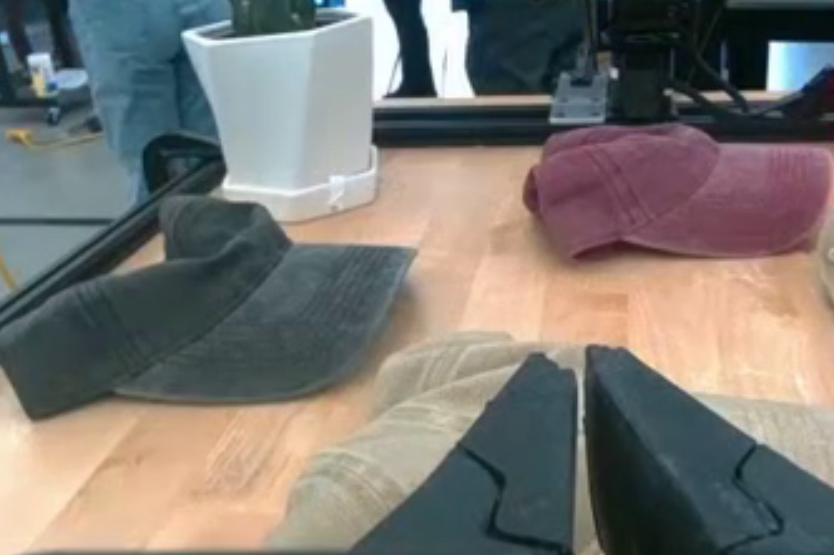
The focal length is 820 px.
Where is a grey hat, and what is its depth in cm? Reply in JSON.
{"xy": [239, 322], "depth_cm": 43.2}
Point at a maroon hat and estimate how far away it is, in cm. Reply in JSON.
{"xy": [669, 192], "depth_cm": 53.9}
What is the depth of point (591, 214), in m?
0.530
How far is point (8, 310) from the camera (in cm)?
48.2
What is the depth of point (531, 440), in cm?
7.7
